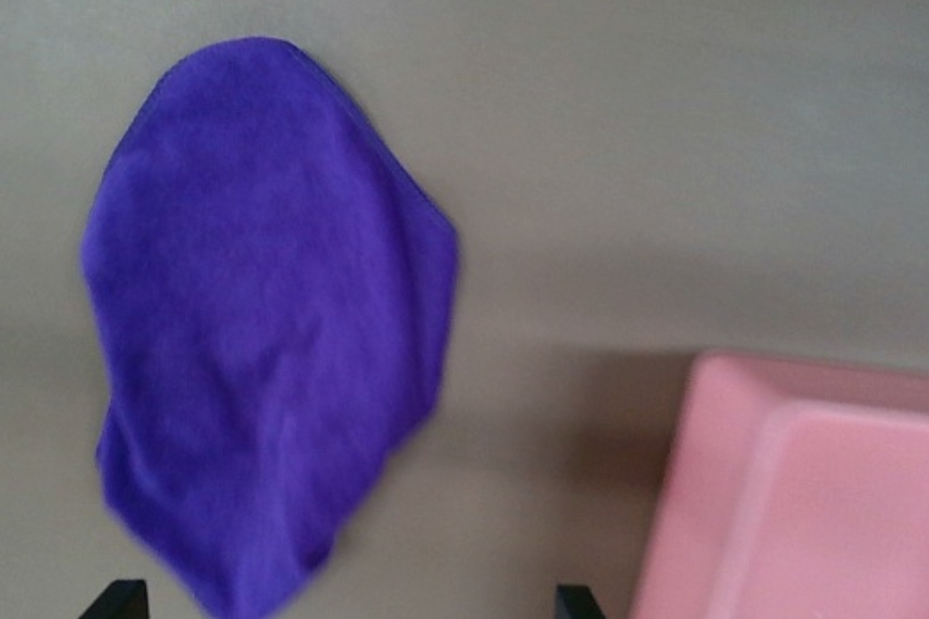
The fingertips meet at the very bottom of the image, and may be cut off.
| the deep purple cloth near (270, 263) horizontal side vs hand | Left |
| the pink bin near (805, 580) horizontal offset from tool tip | 0.24 metres right |
| forward distance from the fingertips along the approach axis to the deep purple cloth | 0.20 metres |
| the pink bin z-depth | 0.39 metres |
| Gripper-view vertical move to the deep purple cloth | Up |
